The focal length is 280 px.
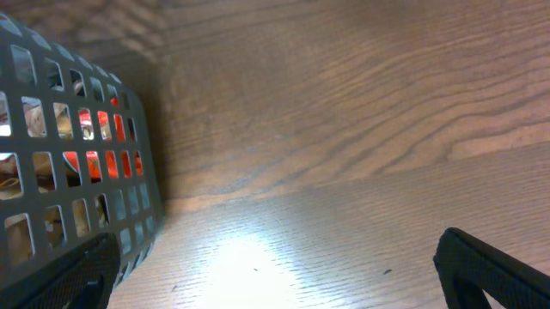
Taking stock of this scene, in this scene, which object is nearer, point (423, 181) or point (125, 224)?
point (125, 224)

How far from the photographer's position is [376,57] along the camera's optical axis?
30.3cm

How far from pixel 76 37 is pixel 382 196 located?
42.6cm

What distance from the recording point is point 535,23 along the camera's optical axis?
0.280 m

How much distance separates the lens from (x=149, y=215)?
29.8 cm

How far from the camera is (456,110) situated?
11.53 inches

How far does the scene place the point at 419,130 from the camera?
29.9 cm

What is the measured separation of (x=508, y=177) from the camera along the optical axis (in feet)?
0.943

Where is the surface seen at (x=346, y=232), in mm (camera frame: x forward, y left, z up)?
(313, -84, -89)

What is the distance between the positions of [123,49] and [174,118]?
4.35 inches

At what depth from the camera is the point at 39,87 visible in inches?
7.17

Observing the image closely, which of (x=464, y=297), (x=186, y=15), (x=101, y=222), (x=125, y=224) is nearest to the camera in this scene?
(x=464, y=297)

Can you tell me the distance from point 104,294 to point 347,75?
0.291m

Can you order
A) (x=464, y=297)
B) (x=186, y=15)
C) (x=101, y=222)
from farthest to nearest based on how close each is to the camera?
(x=186, y=15)
(x=101, y=222)
(x=464, y=297)

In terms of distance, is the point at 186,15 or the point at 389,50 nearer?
the point at 389,50

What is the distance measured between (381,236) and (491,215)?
114 millimetres

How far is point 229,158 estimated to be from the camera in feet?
1.085

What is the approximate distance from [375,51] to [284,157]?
0.507ft

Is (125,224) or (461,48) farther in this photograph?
(461,48)

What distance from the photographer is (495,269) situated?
6.8cm

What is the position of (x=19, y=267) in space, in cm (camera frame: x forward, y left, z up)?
(14.7, 13.5, -6.1)

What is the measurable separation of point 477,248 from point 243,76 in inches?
11.42

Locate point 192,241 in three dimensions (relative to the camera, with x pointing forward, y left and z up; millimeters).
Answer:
(341, 97, -109)
